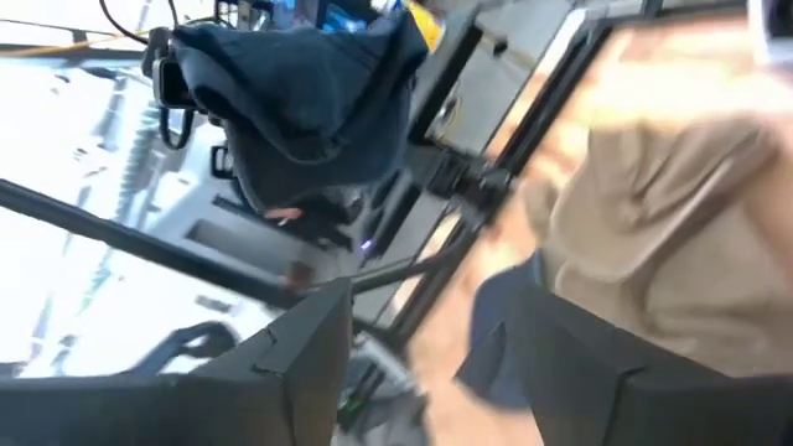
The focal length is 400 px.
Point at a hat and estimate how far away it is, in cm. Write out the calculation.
Location: (648, 177)
Endpoints: (559, 247), (708, 121)
Size in the image = sqrt((708 - 559)^2 + (247 - 121)^2) = 195 px
Actual size ≈ 20.7 cm
Distance from the camera = focal length * actual size / size in the image = 400 * 20.7 / 195 = 42.5 cm
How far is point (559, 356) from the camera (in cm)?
7.8
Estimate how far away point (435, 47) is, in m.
1.142
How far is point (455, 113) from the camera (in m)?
3.807
